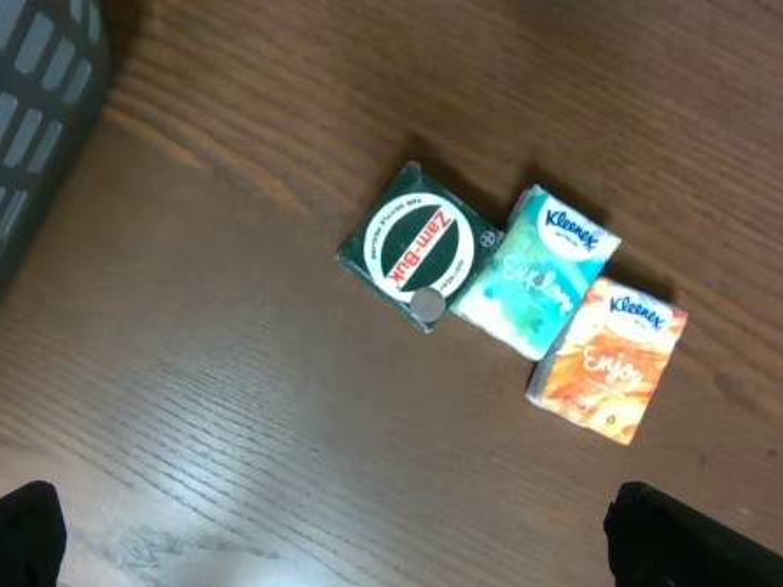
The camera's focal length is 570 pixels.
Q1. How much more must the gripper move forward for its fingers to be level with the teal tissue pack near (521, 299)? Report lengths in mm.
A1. 185mm

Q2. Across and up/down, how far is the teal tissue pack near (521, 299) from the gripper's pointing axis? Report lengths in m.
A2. 0.10m right, 0.04m down

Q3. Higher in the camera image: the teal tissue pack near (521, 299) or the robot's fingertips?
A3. the teal tissue pack near (521, 299)

